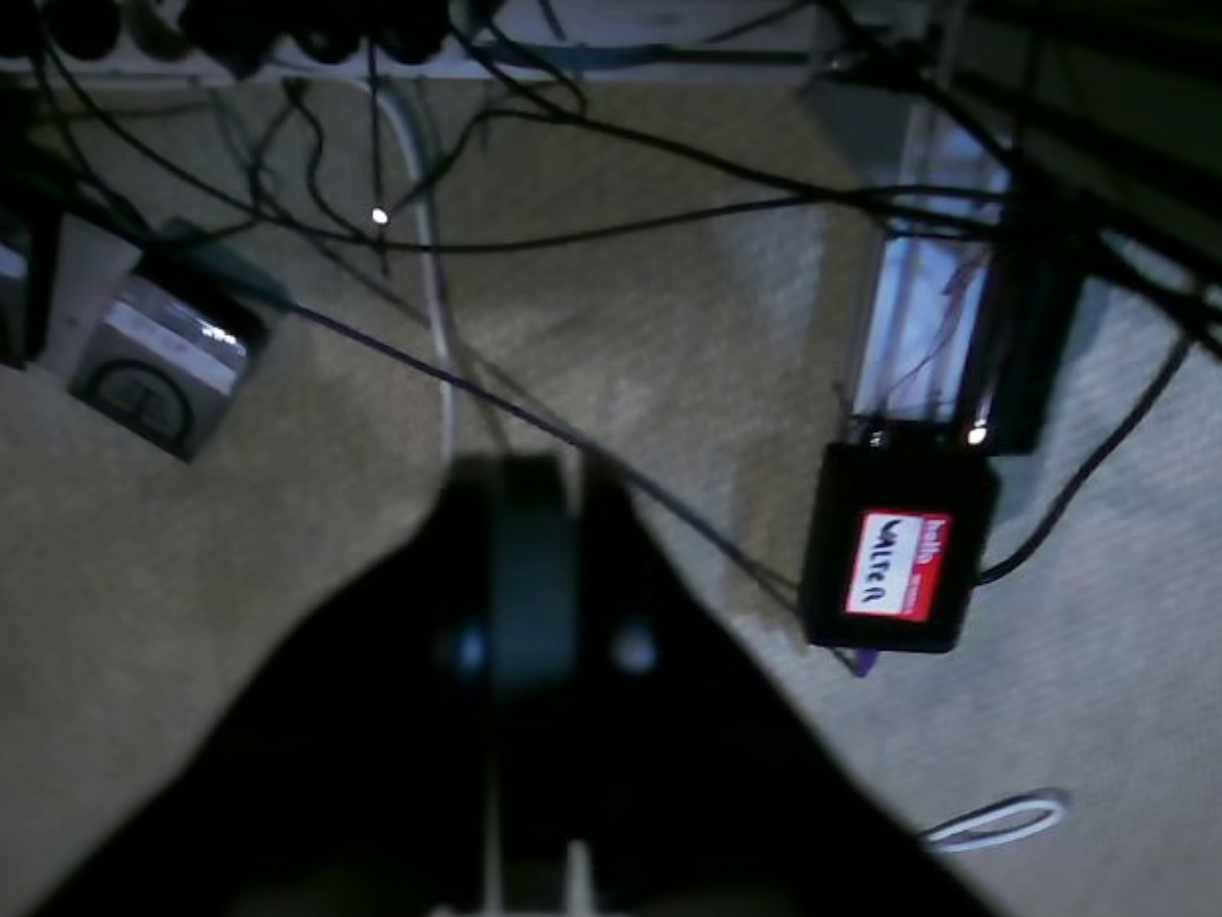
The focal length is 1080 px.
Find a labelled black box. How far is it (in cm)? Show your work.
Position in the image: (899, 550)
Edges: (876, 647), (915, 442)
Span in the image = √((915 - 876)² + (647 - 442)²) = 209 px
Actual span ≈ 11.5 cm
Distance from the camera = focal length × actual span / span in the image = 1080 × 11.5 / 209 = 59.4 cm
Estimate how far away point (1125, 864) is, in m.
0.779
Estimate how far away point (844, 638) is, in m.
0.607
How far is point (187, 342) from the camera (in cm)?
62.6
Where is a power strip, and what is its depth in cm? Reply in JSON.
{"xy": [169, 18], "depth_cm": 47.8}
